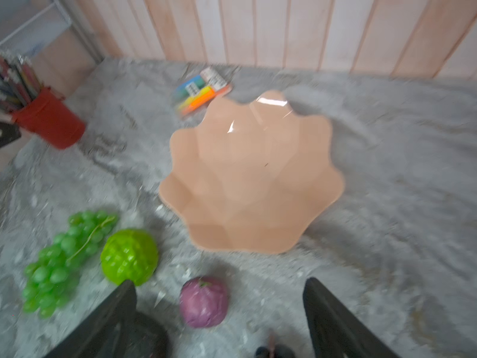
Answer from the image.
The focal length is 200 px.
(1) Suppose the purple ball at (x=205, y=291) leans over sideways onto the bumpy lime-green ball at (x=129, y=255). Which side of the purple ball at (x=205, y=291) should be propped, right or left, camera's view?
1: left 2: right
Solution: 1
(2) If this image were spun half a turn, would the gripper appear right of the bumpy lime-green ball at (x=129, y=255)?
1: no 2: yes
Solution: 1
